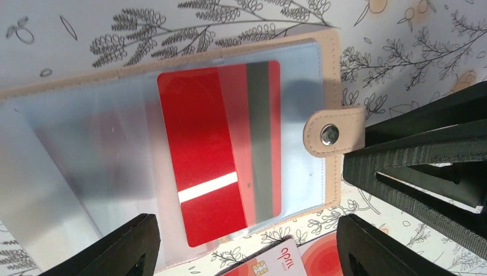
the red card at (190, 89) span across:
28 mm
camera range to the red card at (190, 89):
104 mm
